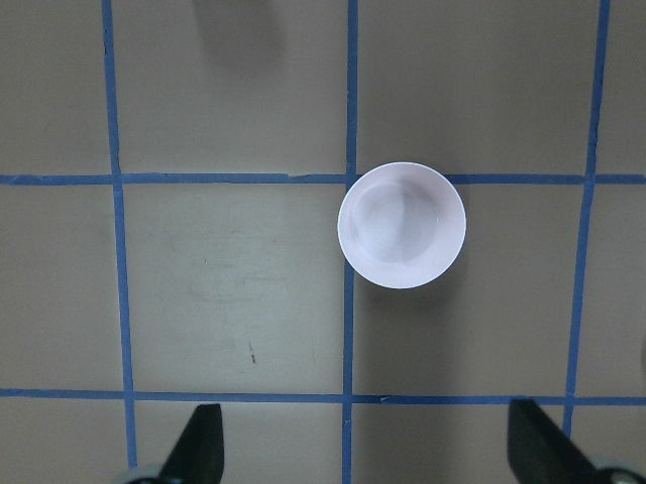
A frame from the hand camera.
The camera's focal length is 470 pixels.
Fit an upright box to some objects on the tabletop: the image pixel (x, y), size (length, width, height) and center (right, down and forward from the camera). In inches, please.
- white bowl: [402, 225]; [4.5, 4.5, 1.6]; [2.9, -0.7, 18.0] in

